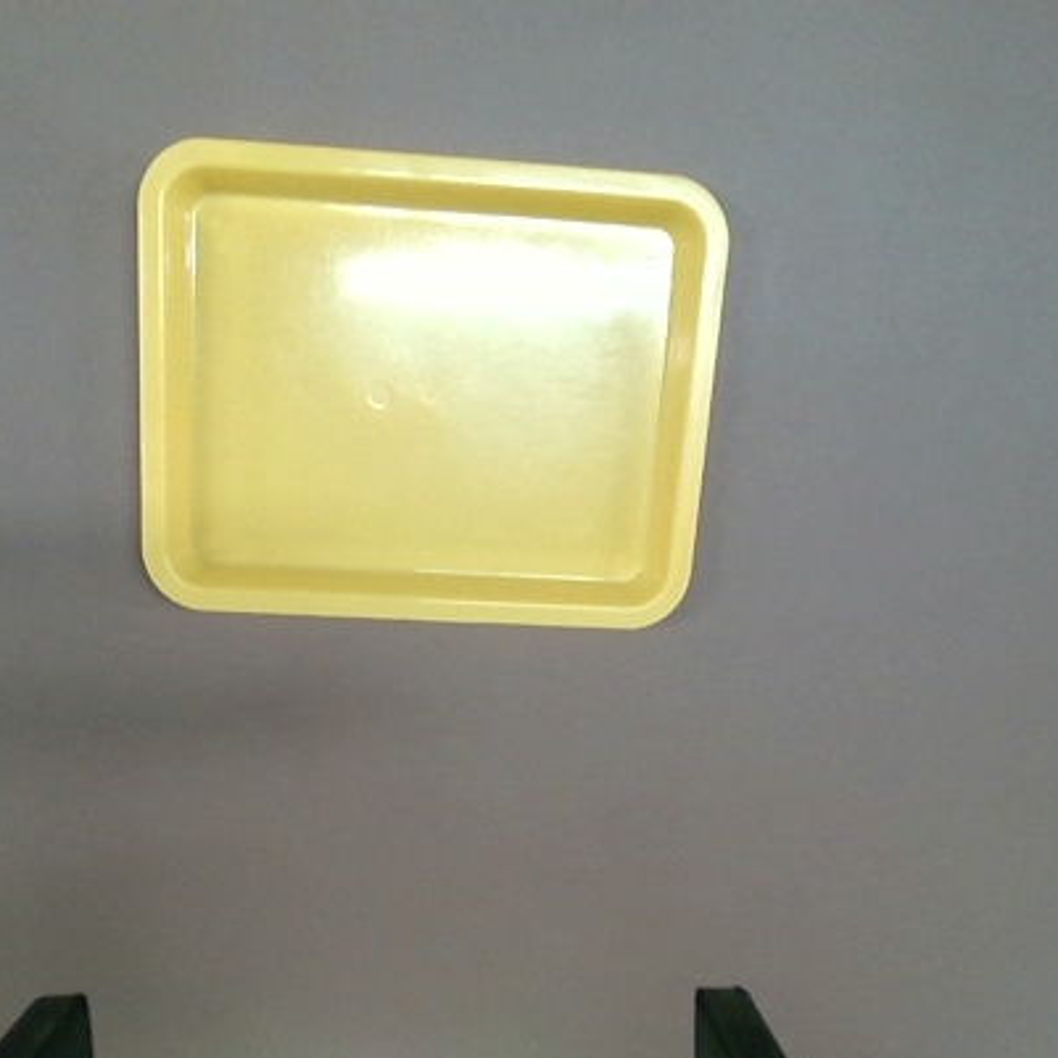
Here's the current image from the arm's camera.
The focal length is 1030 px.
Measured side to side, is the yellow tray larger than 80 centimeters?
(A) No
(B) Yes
(A) No
